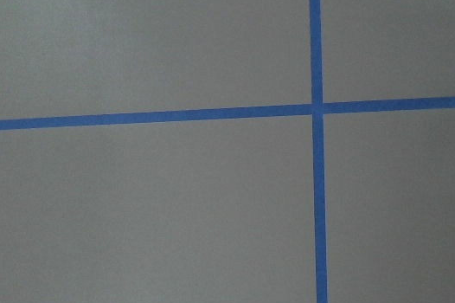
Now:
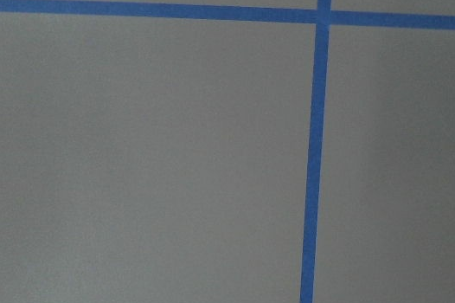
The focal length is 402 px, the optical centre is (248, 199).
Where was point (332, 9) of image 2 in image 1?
[324, 102]
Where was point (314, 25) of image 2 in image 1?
[310, 115]
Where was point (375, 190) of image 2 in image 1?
[375, 243]
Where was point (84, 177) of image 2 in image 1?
[138, 247]
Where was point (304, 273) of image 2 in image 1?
out of view
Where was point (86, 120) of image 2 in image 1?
[138, 202]
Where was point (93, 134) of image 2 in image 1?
[144, 212]
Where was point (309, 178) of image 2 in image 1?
[318, 236]
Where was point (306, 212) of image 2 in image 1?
[318, 265]
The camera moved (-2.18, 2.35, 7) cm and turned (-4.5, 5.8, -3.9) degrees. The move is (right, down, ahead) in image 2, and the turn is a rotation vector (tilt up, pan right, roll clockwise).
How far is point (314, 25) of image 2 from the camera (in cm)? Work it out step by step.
Same point in image 1: (310, 115)
Lens distortion: small
Without the rotation = (310, 115) rotated by (4.5, -5.8, 3.9) degrees = (276, 86)
Disparity in y = 86 - 25 = 61 px
Pixels from centre = 86 - 199 = -113 px
Depth = (focal length * move down - pixels from centre * move ahead) / disparity = (402 * 2.35 - (-113) * 7) / 61 = (944.7 - (-791)) / 61 = 1735.7 / 61 = 28.5 cm
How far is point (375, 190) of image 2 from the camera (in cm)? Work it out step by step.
Same point in image 1: (375, 243)
Lens distortion: small
Without the rotation = (375, 243) rotated by (4.5, -5.8, 3.9) degrees = (329, 217)
Disparity in x = 329 - 375 = -46 px
Pixels from centre = 329 - 248 = 81 px
Depth = (focal length * move right - pixels from centre * move ahead) / disparity = (402 * (-2.18) - 81 * 7) / (-46) = (-876.36 - 567) / (-46) = -1443.36 / (-46) = 31.4 cm
